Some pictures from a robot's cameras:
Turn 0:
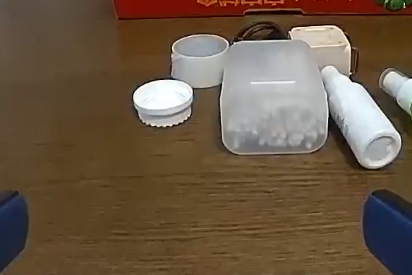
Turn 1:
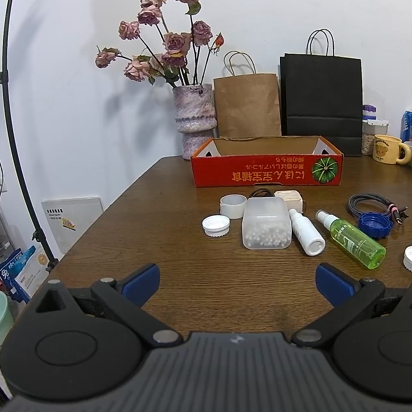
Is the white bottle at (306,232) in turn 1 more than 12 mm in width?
yes

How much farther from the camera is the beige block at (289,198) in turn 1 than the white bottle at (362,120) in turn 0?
88 mm

